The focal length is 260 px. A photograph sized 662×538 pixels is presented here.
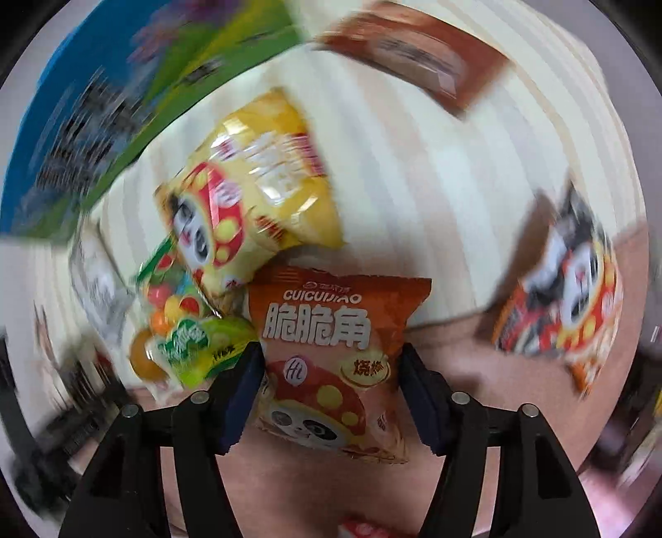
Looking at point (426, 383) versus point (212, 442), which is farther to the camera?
point (426, 383)

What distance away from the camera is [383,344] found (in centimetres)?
8.7

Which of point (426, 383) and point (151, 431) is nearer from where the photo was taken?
point (151, 431)

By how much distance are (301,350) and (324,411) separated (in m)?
0.026

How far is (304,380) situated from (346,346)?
2.1 centimetres

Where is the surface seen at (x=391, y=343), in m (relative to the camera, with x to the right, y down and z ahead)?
(0.022, 0.022, 0.087)

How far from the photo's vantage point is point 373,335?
87 mm

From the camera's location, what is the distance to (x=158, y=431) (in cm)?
5.6

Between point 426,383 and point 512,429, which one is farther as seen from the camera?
point 426,383

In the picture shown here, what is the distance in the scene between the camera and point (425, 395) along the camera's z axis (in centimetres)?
7.5

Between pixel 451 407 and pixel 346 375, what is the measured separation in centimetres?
3.8

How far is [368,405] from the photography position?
86mm

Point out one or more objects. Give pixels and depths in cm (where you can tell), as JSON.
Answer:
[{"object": "orange Cuicuijiao crisp bag", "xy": [331, 352], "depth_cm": 8.8}, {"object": "red-black panda bag", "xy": [570, 282]}, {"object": "brown packet", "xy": [418, 54]}, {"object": "yellow panda snack bag", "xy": [257, 182]}]

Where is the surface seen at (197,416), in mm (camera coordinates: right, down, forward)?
(-39, 41, 62)

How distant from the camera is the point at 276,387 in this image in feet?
0.309

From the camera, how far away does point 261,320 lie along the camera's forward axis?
9.9 centimetres

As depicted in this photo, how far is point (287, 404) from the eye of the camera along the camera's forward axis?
0.093 metres
